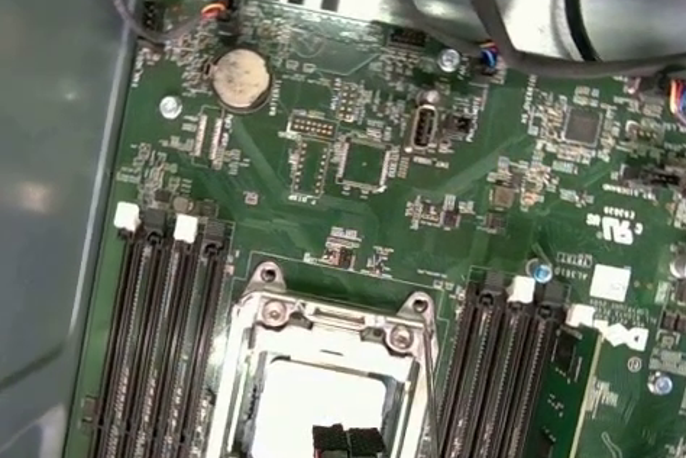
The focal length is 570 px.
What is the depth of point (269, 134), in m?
0.206
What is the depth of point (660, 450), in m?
0.210
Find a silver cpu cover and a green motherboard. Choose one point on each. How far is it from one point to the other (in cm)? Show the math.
Silver cpu cover: pixel (307, 363), depth ≈ 20.4 cm
Green motherboard: pixel (359, 157), depth ≈ 20.6 cm
Offset in the image plane ≈ 7.6 cm
Depth offset = 20.6 − 20.4 = 0.2 cm
Straight-line distance = √(offset in the image plane² + depth offset²) = √(7.6² + 0.2²) = 7.6 cm
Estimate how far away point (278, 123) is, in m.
0.205
